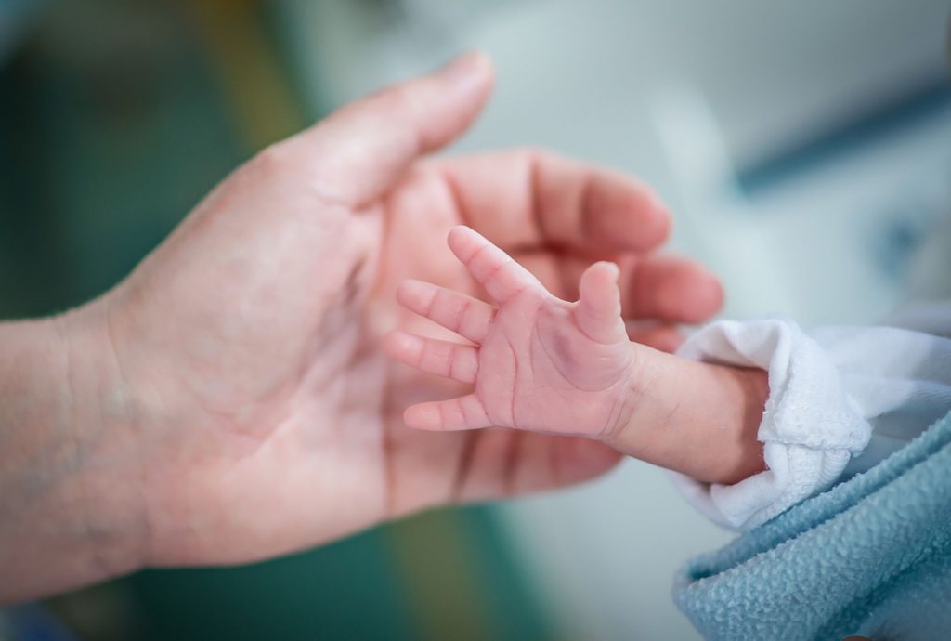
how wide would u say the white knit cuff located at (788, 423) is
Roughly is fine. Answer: Approximately 2 inches.
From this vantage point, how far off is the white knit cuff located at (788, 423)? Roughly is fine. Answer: 9 inches, roughly.
